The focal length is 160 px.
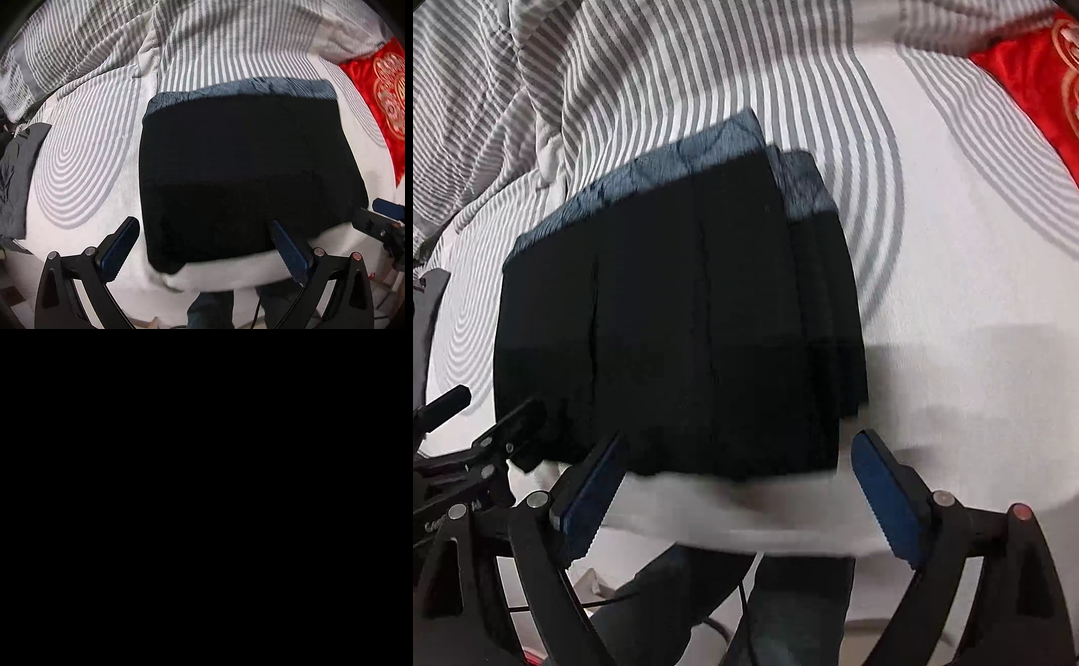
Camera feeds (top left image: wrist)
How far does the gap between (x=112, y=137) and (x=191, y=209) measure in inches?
7.87

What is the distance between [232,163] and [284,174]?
51 millimetres

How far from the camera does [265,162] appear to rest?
135 millimetres

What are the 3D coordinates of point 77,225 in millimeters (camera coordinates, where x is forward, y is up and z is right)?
(196, -106, -225)

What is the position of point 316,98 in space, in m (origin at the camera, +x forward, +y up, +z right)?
(0.143, 0.084, 0.140)

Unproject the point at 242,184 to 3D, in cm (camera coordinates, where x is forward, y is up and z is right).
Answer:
(13.3, -1.7, 3.6)

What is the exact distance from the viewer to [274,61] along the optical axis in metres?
0.26

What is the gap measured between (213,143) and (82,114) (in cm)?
30.4

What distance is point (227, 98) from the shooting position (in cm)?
15.3

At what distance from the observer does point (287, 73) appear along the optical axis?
9.80 inches

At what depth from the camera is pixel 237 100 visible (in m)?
0.15

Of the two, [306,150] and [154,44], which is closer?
[306,150]

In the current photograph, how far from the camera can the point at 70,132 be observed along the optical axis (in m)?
0.24

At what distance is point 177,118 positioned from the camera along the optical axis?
0.15 m

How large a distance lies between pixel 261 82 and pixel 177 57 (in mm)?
212

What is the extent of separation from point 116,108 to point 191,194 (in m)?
0.24

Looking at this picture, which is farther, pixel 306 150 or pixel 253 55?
pixel 253 55

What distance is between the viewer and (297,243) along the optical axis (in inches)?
2.67

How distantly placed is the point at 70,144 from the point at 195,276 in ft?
1.12

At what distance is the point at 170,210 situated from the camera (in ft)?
0.45

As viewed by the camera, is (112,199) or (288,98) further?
(112,199)
